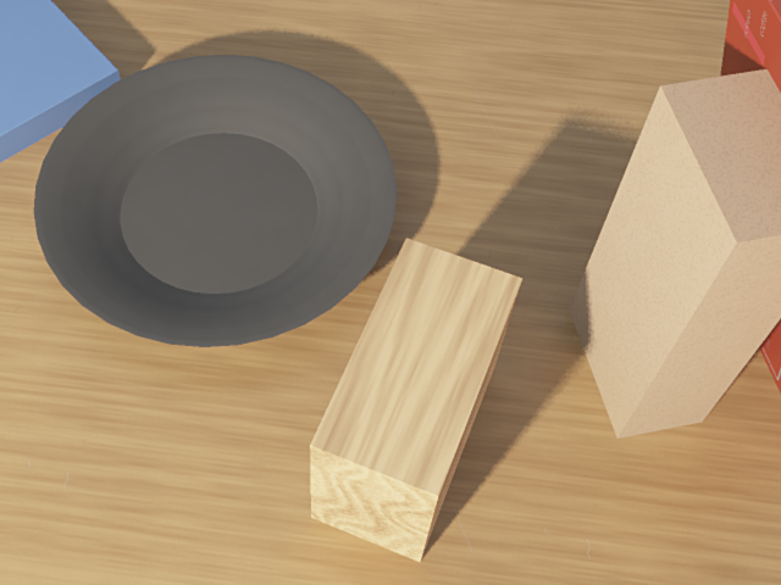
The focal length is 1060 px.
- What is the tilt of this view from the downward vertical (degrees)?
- ~31°
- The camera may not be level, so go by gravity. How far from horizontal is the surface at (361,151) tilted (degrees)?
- ~27°
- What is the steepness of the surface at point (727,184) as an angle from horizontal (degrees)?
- ~0°
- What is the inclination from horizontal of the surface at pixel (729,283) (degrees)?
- ~90°
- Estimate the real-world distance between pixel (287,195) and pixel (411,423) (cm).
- ~16.1 cm
